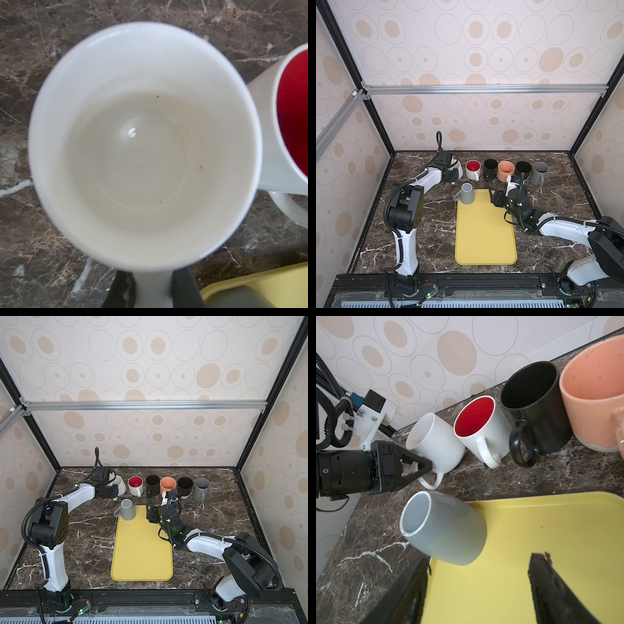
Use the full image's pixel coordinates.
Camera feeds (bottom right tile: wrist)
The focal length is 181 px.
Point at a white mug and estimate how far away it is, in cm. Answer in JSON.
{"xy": [436, 441], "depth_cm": 32.2}
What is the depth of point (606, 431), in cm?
19.0
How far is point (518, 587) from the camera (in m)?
0.209
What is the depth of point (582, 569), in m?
0.184
